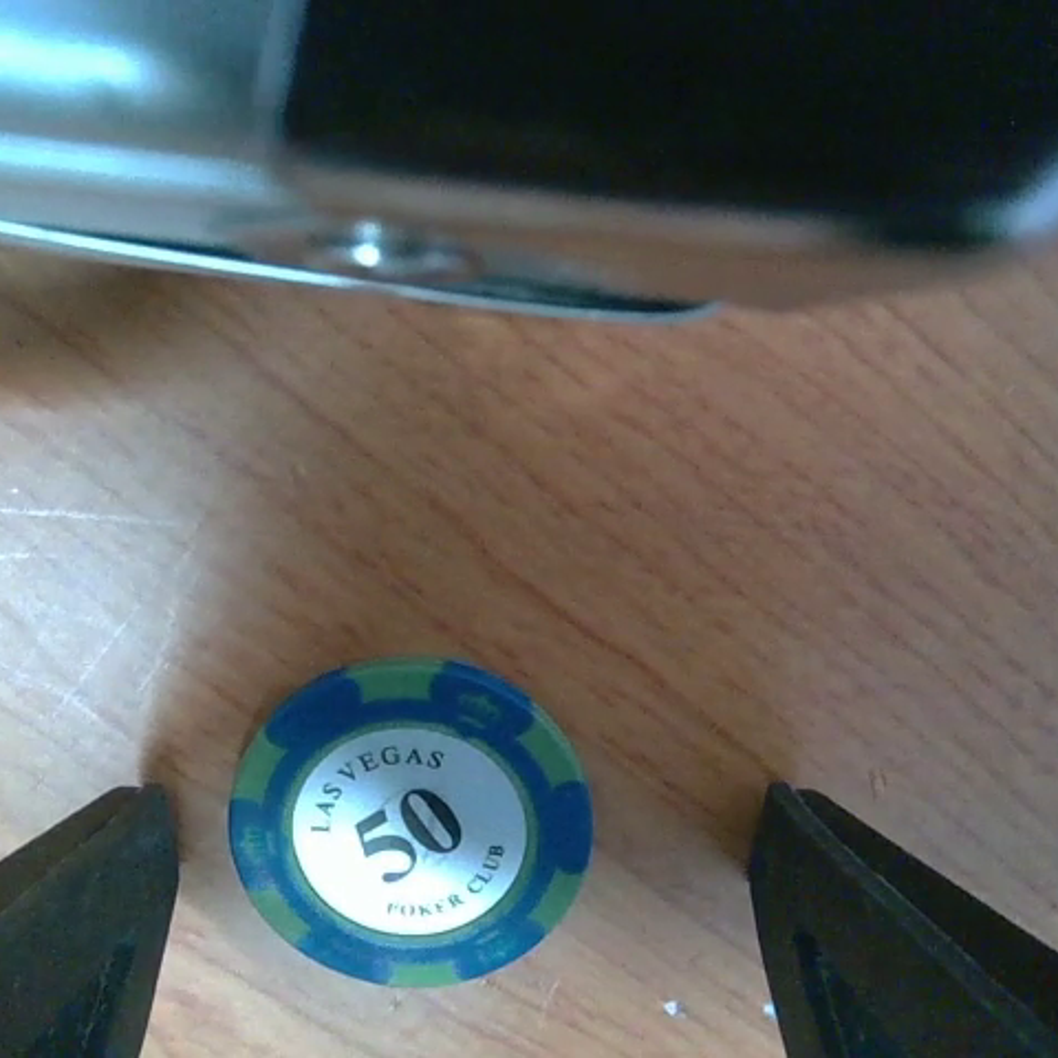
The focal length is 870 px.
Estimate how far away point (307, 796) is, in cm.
9.4
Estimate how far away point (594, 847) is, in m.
0.098
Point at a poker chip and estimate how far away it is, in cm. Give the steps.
Pixel: (411, 821)
Endpoints: (230, 823), (591, 823)
Size in the image = 591 - 230 = 361 px
Physical size ≈ 4.0 cm
Distance from the camera = focal length * physical size / size in the image = 870 * 4.0 / 361 = 9.6 cm
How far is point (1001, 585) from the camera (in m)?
0.089
